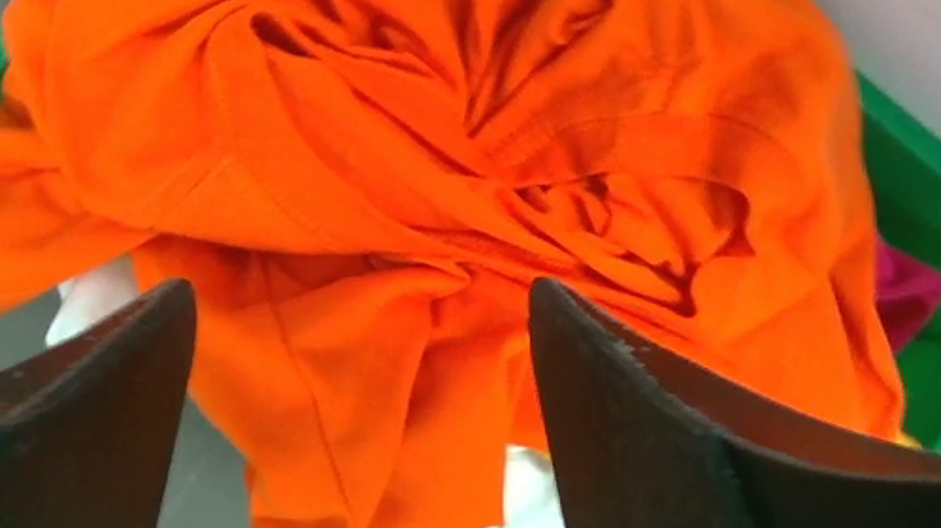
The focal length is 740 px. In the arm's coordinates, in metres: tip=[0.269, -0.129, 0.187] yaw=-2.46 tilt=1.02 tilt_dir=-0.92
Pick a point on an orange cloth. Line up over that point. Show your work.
Orange cloth: pixel (317, 131)
Spot straight below the gripper: (351, 294)
Offset right in the image ~ -0.011 m
Offset up in the image ~ 0.047 m
Image right, in the arm's axes = (cos(yaw), sin(yaw)) = (cos(-2.46), sin(-2.46)) = (-0.777, -0.630)
Image up, in the arm's axes = (-sin(yaw), cos(yaw)) = (0.630, -0.777)
Move = offset right * image right + offset up * image up = -0.011 * (-0.777, -0.630) + 0.047 * (0.630, -0.777) = (0.038, -0.030) m
Goal = tip + move = (0.269, -0.129) + (0.038, -0.030) = (0.307, -0.159) m
Length of the move = sqrt(0.038**2 + (-0.030)**2) = 0.048 m
Lined up to begin with (within 0.02 m)? 0.048 >= 0.02, so no
